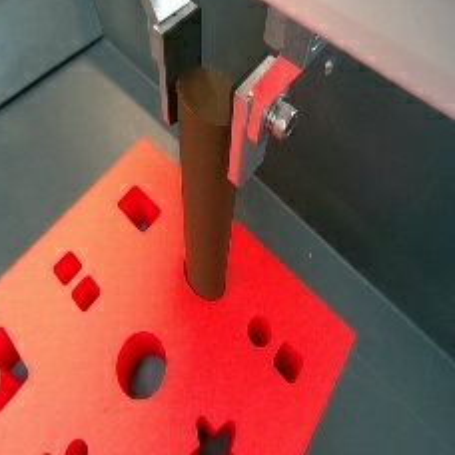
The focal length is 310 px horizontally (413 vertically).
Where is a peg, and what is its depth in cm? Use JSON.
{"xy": [204, 180], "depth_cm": 15.4}
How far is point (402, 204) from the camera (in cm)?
25.9
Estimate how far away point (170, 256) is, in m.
0.259
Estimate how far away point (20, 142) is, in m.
0.376
